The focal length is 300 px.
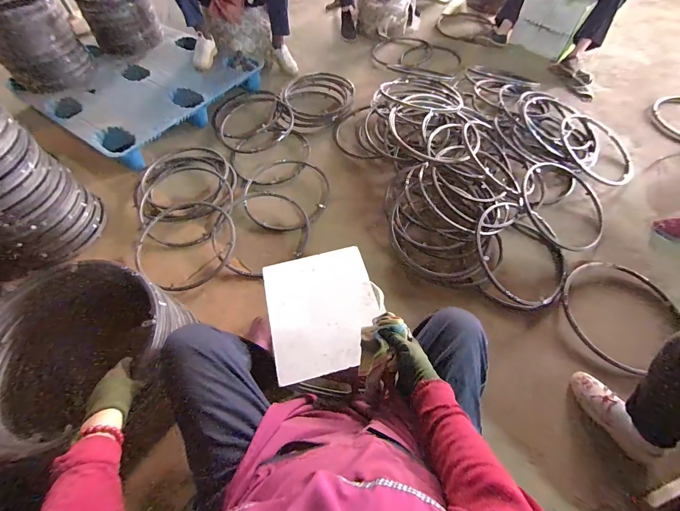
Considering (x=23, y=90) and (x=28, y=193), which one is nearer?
(x=28, y=193)

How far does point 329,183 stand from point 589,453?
1.29 meters

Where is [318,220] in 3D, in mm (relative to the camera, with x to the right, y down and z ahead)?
(-91, -147, 1240)

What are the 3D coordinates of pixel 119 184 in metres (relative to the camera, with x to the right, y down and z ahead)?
(-1.033, -0.334, 1.385)

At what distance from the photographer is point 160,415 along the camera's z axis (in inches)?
19.26

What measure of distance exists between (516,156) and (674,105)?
110.1 cm

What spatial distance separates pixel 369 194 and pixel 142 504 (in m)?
1.19

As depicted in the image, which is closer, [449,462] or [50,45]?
[449,462]

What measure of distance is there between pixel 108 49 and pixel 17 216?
4.688 feet

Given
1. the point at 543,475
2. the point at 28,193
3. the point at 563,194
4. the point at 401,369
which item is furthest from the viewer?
the point at 563,194

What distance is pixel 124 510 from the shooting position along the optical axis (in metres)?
0.41

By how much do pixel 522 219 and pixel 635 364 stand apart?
25.59 inches

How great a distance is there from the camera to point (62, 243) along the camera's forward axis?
1188mm

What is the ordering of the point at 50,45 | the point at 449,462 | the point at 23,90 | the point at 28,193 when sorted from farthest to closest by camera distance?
1. the point at 23,90
2. the point at 50,45
3. the point at 28,193
4. the point at 449,462

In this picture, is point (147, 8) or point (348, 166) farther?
point (147, 8)

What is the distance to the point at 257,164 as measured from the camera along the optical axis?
1.46 m

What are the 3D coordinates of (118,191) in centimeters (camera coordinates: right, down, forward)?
(-102.0, -29.4, 136.3)

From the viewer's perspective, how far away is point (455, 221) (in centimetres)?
110.9

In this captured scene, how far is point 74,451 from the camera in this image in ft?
1.33

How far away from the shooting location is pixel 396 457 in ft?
1.35

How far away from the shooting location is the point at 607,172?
55.49 inches

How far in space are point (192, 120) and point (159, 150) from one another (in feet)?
0.78

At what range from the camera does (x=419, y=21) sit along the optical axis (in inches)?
86.25
